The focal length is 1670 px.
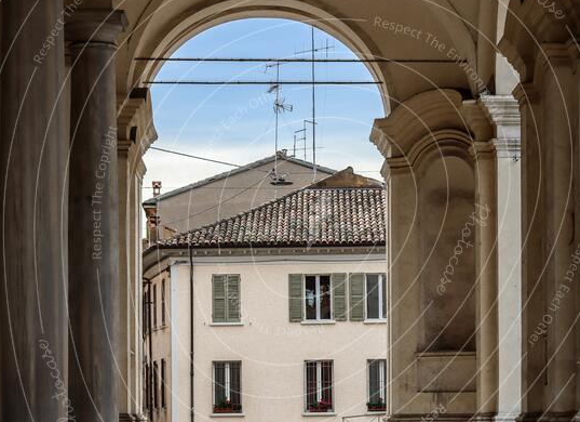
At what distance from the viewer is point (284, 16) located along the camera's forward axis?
98.6 ft

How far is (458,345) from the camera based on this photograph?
28.6 meters

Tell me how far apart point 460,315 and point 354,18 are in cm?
546

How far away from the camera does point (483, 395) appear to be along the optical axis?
89.0 feet

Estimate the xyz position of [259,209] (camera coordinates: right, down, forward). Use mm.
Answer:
(-1131, -60, 62328)

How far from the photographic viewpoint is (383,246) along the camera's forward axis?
194ft

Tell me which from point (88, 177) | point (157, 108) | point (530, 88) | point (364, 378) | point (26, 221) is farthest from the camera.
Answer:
point (364, 378)

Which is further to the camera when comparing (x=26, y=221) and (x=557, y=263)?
(x=557, y=263)

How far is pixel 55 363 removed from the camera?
14.3 meters

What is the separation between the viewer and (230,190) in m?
66.4

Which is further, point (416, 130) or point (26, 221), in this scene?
point (416, 130)

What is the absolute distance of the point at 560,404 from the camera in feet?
62.6

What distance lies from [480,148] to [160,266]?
118ft

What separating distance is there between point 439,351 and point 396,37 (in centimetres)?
545

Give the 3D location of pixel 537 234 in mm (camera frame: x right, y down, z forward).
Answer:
(3072, 288, 20639)

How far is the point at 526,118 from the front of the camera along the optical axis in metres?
21.2

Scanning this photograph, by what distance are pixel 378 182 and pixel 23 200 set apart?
51.9m

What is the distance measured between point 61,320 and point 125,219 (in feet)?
41.5

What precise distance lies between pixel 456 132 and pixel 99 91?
1152 cm

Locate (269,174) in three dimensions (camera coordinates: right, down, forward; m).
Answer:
(-0.80, -1.42, 65.26)

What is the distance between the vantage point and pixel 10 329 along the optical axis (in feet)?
46.0

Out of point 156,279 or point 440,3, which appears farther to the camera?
point 156,279

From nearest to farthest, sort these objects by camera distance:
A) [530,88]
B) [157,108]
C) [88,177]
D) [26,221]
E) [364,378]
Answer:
[26,221] → [88,177] → [530,88] → [157,108] → [364,378]
